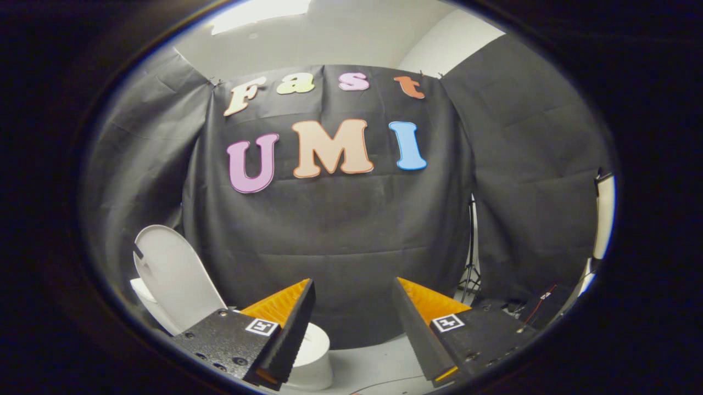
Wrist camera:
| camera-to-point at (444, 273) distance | 31.0 inches |
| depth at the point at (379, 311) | 25.8 inches |
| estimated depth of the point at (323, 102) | 31.4 inches |
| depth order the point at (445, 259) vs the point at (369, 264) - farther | the point at (445, 259) |
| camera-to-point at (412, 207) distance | 29.6 inches |
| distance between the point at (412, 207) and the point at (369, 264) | 13.2 inches |
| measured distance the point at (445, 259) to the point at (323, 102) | 45.3 inches |
